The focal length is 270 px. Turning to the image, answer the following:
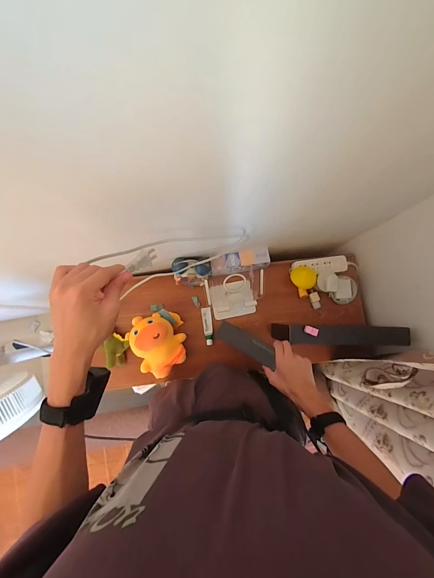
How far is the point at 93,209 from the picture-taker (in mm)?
2051

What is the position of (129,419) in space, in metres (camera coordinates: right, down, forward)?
(-0.347, 0.519, 1.123)

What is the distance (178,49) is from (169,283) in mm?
766

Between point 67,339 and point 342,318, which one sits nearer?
point 67,339

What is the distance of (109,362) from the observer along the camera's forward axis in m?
0.81

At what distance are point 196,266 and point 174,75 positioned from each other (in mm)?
701

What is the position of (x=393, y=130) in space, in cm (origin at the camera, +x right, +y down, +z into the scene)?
(40.5, -36.4, 60.2)

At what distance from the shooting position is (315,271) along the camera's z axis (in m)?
0.88

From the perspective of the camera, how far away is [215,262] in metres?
0.83

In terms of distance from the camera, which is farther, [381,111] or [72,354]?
[381,111]

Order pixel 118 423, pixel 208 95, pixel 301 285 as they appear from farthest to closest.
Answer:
pixel 118 423, pixel 208 95, pixel 301 285

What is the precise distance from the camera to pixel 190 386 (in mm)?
582

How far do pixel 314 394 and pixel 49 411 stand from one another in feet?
1.57

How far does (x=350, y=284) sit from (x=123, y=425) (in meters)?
1.00

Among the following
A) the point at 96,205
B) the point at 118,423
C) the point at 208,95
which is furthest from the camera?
the point at 96,205

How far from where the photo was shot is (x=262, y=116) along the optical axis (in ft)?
2.50

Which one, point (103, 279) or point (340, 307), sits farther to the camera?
point (340, 307)

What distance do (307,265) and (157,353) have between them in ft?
1.75

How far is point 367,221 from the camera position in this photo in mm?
770

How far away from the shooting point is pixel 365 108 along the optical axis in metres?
0.62

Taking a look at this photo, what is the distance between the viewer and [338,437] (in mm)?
515

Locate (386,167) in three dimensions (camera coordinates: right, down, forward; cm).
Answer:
(41.3, -29.7, 64.3)

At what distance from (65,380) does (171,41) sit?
1.01 metres
